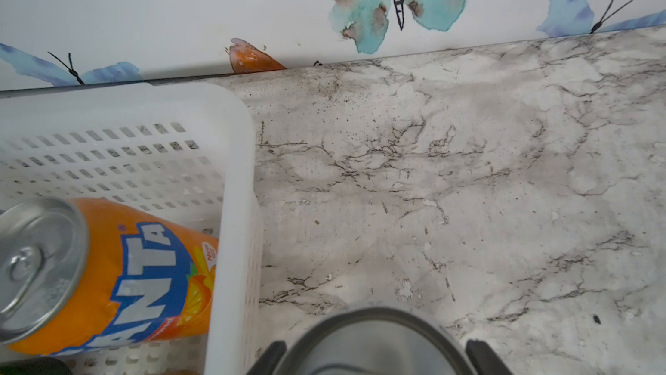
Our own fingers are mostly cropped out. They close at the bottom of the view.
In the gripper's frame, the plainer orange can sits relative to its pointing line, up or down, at 13 millimetres up.
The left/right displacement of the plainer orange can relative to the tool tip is 112 millimetres left.
